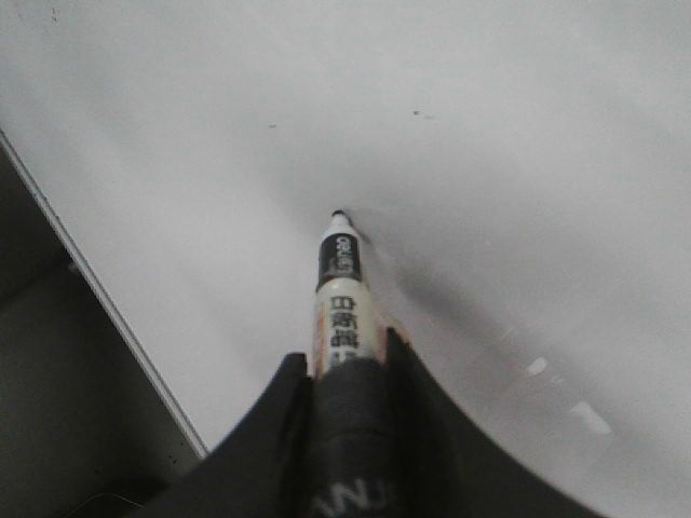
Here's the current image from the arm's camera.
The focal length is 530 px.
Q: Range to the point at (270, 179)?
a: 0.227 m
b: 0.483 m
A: a
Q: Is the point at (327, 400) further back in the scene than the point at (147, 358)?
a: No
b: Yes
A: a
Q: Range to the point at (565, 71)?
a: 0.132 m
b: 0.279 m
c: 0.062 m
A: a
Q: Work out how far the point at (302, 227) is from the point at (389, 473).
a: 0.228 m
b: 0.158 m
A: b
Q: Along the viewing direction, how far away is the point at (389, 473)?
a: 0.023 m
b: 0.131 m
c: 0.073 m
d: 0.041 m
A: c
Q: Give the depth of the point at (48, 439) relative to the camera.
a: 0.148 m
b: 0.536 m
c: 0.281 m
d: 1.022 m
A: d
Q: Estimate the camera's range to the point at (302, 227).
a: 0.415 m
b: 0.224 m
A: b
